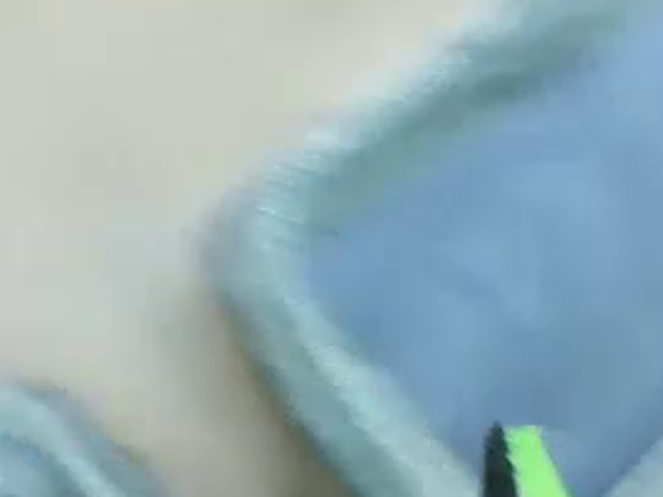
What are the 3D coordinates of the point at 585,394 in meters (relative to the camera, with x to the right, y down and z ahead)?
(0.103, 0.058, 0.348)

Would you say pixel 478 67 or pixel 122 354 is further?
pixel 122 354

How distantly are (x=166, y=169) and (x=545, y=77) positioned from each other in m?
0.155

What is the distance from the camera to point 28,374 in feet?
1.059

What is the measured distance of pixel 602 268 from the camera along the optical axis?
357 millimetres

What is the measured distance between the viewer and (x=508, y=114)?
353mm

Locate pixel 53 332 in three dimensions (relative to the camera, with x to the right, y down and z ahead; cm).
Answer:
(-10.5, 3.2, 32.7)

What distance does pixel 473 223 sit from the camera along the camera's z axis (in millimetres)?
349

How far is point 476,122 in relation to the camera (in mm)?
347

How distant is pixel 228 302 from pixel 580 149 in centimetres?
15.6

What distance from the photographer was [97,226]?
336 mm

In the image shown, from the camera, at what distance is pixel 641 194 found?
363 mm

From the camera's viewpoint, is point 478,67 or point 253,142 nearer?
point 478,67

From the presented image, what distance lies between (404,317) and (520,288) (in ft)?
0.160

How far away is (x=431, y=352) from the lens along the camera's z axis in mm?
340

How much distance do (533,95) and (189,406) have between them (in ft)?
0.599

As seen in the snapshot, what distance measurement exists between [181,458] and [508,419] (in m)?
0.126

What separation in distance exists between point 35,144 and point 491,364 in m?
0.197

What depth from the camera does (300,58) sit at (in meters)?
0.357

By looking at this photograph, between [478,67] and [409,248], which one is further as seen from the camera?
[409,248]

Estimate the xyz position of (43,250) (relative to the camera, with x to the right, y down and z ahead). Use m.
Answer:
(-0.110, 0.001, 0.331)
